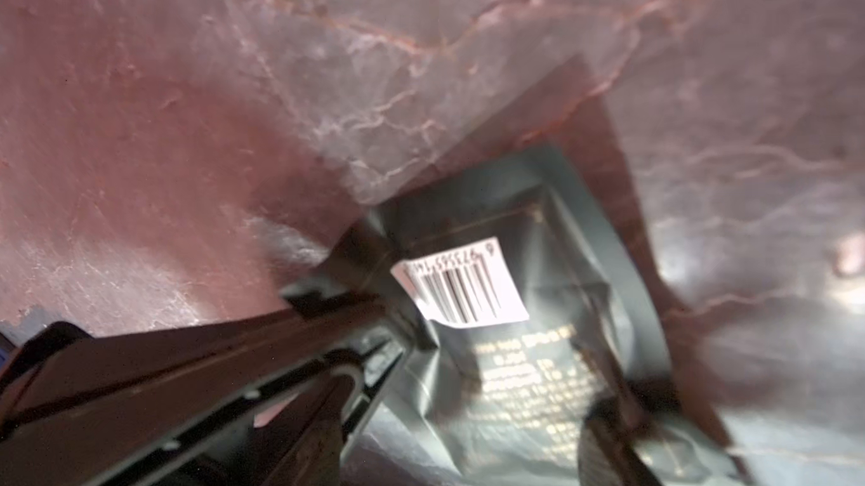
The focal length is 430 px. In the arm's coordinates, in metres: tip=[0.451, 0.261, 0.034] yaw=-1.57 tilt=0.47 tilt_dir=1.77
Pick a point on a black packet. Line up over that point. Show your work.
Black packet: at (534, 316)
Spot straight below the gripper: (488, 380)
Error right in the image ≈ 0.009 m
Error up in the image ≈ 0.026 m
Image right, in the arm's axes = (cos(yaw), sin(yaw)) = (cos(-1.57), sin(-1.57)) = (0.001, -1.000)
Image up, in the arm's axes = (-sin(yaw), cos(yaw)) = (1.000, 0.001)
Move = error right × image right + error up × image up = 0.009 × (0.001, -1.000) + 0.026 × (1.000, 0.001) = (0.026, -0.009) m
New position = tip + move = (0.451, 0.261) + (0.026, -0.009) = (0.477, 0.252) m
Distance to move = √(0.026² + (-0.009)²) = 0.028 m
Lined up before moving (within 0.02 m)? 0.028 ≥ 0.02, so no
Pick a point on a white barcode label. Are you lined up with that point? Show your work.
White barcode label: at (458, 284)
Spot straight below the gripper: (488, 380)
Error right in the image ≈ -0.009 m
Error up in the image ≈ 0.028 m
Image right, in the arm's axes = (cos(yaw), sin(yaw)) = (cos(-1.57), sin(-1.57)) = (0.001, -1.000)
Image up, in the arm's axes = (-sin(yaw), cos(yaw)) = (1.000, 0.001)
Move = error right × image right + error up × image up = -0.009 × (0.001, -1.000) + 0.028 × (1.000, 0.001) = (0.028, 0.009) m
New position = tip + move = (0.451, 0.261) + (0.028, 0.009) = (0.479, 0.270) m
Distance to move = √(0.028² + 0.009²) = 0.029 m
Lined up (within 0.02 m)? 0.029 ≥ 0.02, so no
